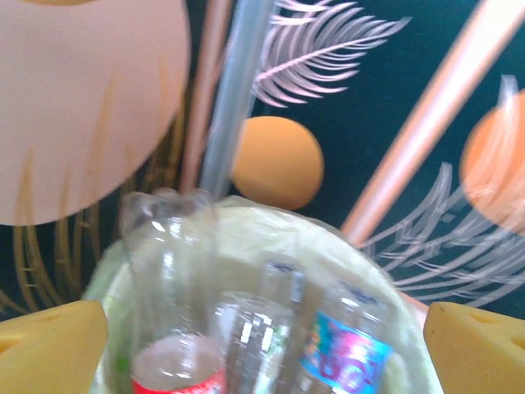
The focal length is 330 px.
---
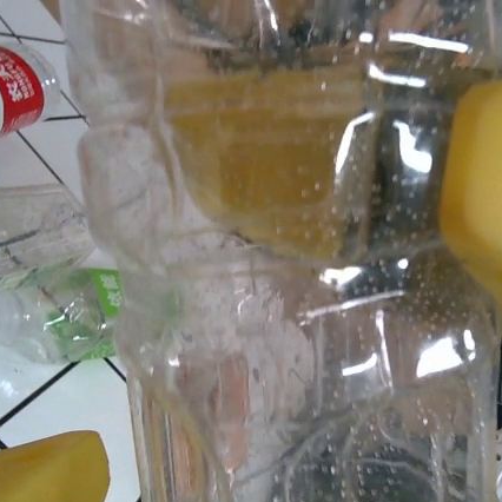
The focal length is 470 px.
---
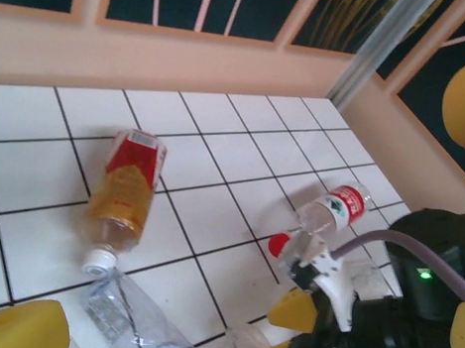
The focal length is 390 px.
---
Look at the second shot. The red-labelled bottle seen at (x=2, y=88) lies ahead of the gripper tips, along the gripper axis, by 0.295 m.
